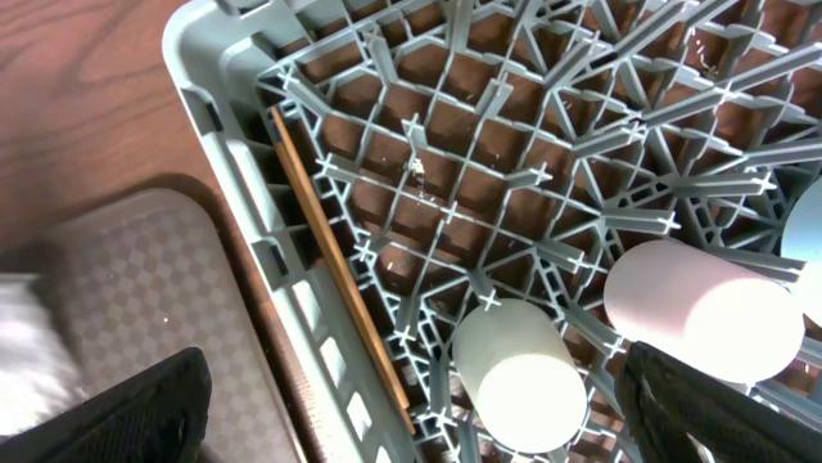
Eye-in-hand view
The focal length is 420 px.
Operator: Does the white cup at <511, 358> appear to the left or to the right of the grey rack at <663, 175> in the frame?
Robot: left
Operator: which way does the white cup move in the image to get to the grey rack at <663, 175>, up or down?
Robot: up
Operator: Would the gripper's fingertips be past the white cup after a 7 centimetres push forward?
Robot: nope
